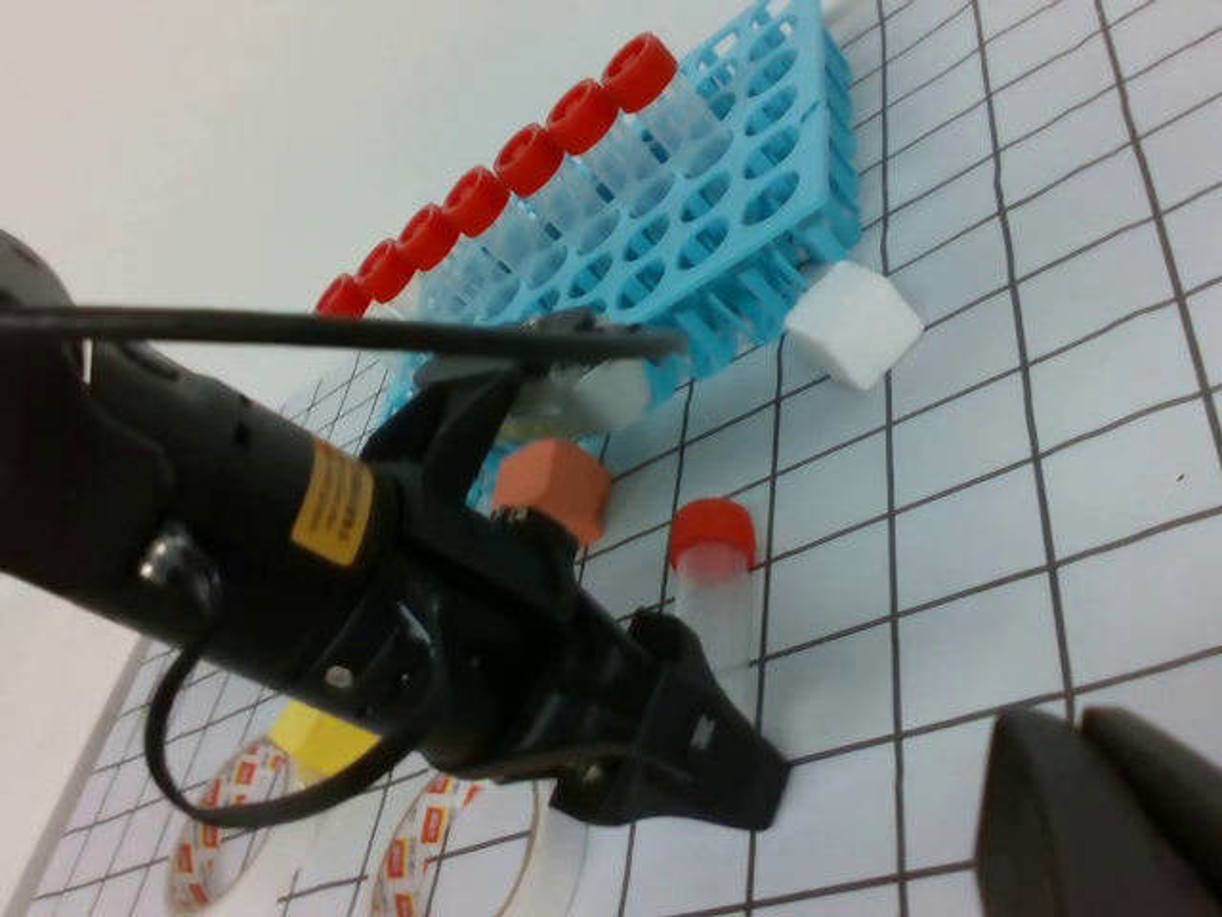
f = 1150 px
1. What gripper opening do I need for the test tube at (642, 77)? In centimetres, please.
2.4
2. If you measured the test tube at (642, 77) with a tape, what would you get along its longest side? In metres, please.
0.059
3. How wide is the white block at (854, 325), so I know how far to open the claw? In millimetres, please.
39
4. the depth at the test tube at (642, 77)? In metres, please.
0.450
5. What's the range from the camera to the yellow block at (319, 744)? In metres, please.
0.468
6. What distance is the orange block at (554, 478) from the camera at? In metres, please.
0.450
